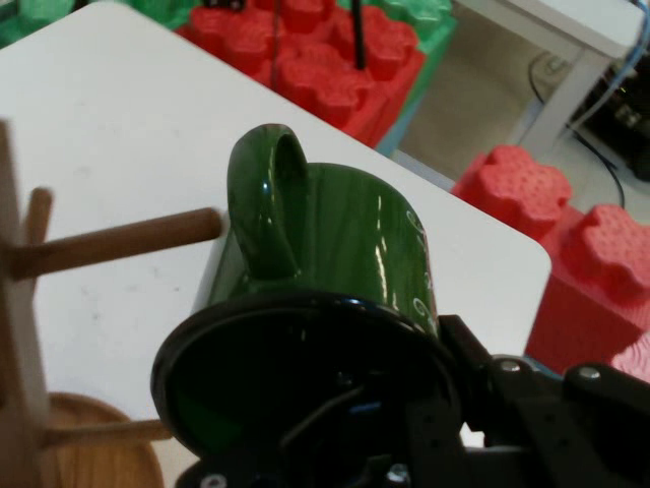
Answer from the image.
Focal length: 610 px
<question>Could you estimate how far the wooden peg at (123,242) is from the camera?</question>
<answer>Roughly 17.5 cm.</answer>
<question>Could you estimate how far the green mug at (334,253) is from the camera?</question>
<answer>Roughly 15.2 cm.</answer>
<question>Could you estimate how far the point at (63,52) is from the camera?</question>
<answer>Roughly 67.8 cm.</answer>
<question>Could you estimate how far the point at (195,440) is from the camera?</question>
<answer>Roughly 17.4 cm.</answer>
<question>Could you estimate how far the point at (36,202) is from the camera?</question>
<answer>Roughly 22.9 cm.</answer>
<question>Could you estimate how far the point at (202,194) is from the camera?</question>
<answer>Roughly 60.0 cm.</answer>
